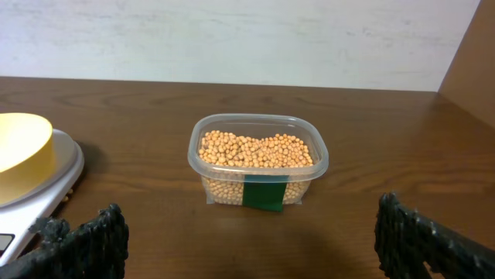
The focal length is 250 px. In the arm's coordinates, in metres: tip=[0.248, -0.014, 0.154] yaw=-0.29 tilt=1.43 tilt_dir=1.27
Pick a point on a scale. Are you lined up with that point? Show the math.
Scale: pixel (35, 205)
Spot straight below the gripper: below the image
Offset right in the image ≈ -0.217 m
Offset up in the image ≈ 0.122 m
Image right, in the arm's axes = (cos(yaw), sin(yaw)) = (cos(-0.29), sin(-0.29)) = (0.958, -0.286)
Image up, in the arm's axes = (-sin(yaw), cos(yaw)) = (0.286, 0.958)
Move = offset right * image right + offset up * image up = -0.217 * (0.958, -0.286) + 0.122 * (0.286, 0.958) = (-0.173, 0.179) m
Target = tip + move = (0.248, -0.014) + (-0.173, 0.179) = (0.075, 0.165) m
Distance to move = sqrt((-0.173)^2 + 0.179^2) = 0.249 m
Lined up (within 0.02 m)? 0.249 >= 0.02, so no
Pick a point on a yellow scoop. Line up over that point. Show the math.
Yellow scoop: pixel (26, 143)
Spot straight below the gripper: below the image
Offset right in the image ≈ -0.245 m
Offset up in the image ≈ 0.172 m
Image right, in the arm's axes = (cos(yaw), sin(yaw)) = (cos(-0.29), sin(-0.29)) = (0.958, -0.286)
Image up, in the arm's axes = (-sin(yaw), cos(yaw)) = (0.286, 0.958)
Move = offset right * image right + offset up * image up = -0.245 * (0.958, -0.286) + 0.172 * (0.286, 0.958) = (-0.186, 0.235) m
Target = tip + move = (0.248, -0.014) + (-0.186, 0.235) = (0.062, 0.221) m
Distance to move = sqrt((-0.186)^2 + 0.235^2) = 0.300 m
Lined up before the move (within 0.02 m)? 0.300 >= 0.02, so no
